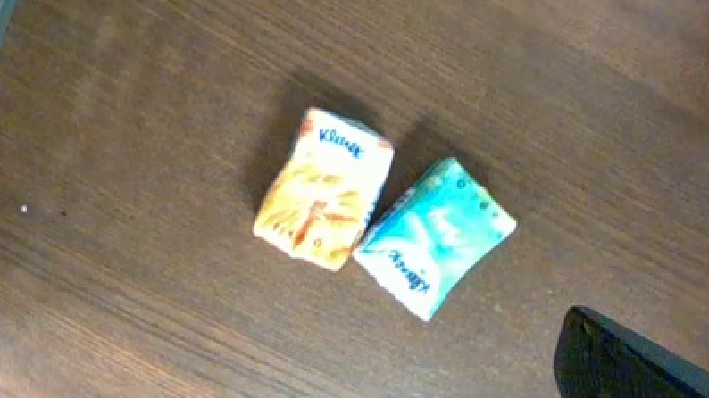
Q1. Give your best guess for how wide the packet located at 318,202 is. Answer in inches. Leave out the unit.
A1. 2.1

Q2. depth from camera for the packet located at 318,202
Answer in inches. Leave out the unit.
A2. 12.2

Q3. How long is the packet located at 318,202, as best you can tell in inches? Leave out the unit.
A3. 3.1

